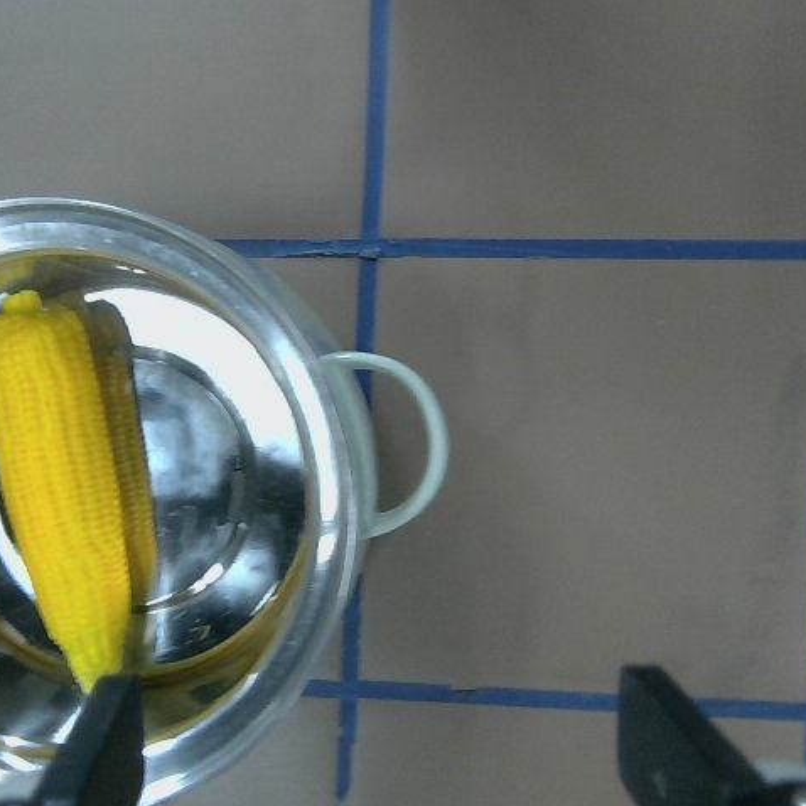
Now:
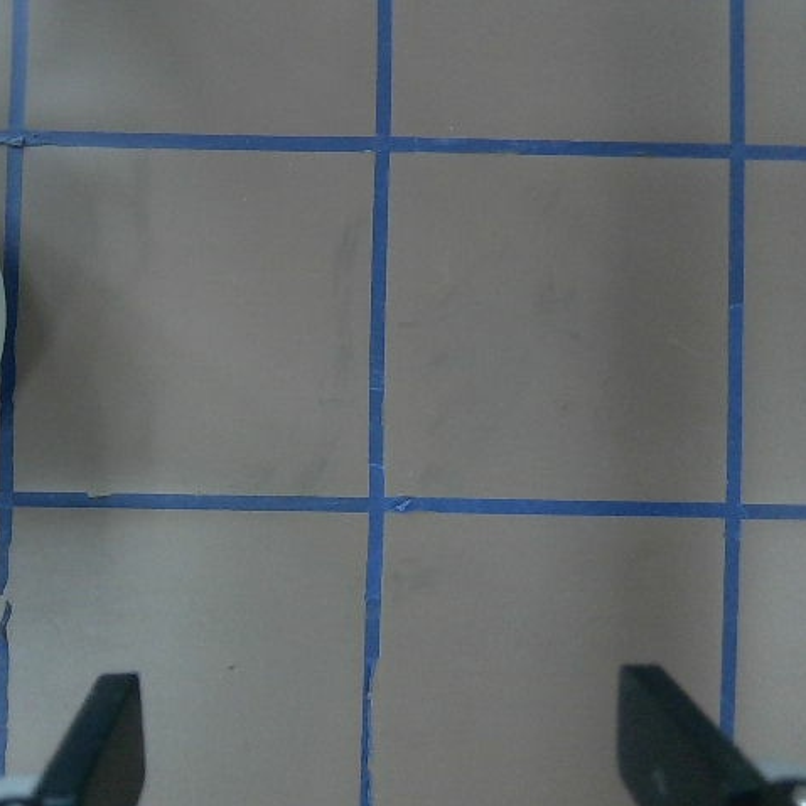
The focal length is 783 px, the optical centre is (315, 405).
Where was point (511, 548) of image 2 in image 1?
out of view
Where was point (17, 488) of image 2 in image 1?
[363, 676]
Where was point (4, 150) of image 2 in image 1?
[355, 265]
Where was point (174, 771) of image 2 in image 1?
out of view
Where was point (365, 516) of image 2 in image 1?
[800, 726]
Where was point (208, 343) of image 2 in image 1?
[606, 506]
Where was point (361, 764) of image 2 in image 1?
out of view
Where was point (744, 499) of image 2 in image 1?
out of view
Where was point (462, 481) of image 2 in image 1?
out of view
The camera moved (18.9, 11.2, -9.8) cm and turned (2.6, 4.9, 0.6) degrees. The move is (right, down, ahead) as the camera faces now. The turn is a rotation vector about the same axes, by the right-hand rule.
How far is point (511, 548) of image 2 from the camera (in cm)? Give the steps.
Same point in image 1: out of view, so can't triangulate
Depth by eye ≈ 52.1 cm
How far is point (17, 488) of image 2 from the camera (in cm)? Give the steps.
Same point in image 1: (363, 676)
Lens distortion: small
Without the rotation = (363, 676) rotated by (-2.6, -4.9, -0.6) degrees = (299, 716)
Parallax in x = 299 - 17 = 282 px
Pixels from centre = 299 - 315 = -16 px
Depth = (focal length · move right - pixels from centre · move ahead) / parallax = (783 · 18.9 - (-16) · (-9.8)) / 282 = (14798.7 - 156.8) / 282 = 14641.9 / 282 = 51.9 cm
